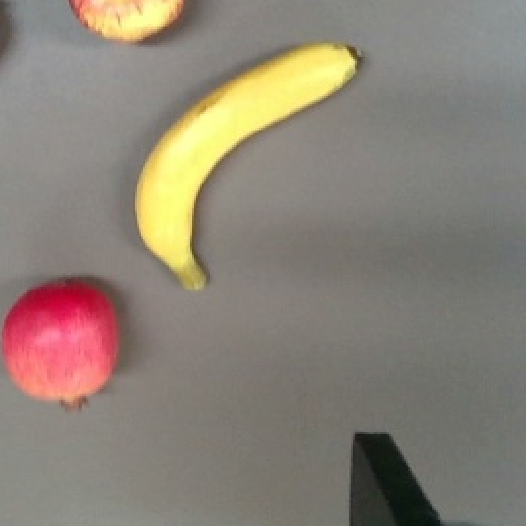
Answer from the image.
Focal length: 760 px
camera range to the plain red round fruit at (61, 334):
0.483 m
distance from camera to the banana at (289, 83):
0.473 m
the plain red round fruit at (61, 334) physical width:
0.077 m
Euclidean distance the banana at (289, 83) to the plain red round fruit at (61, 334):
0.213 m
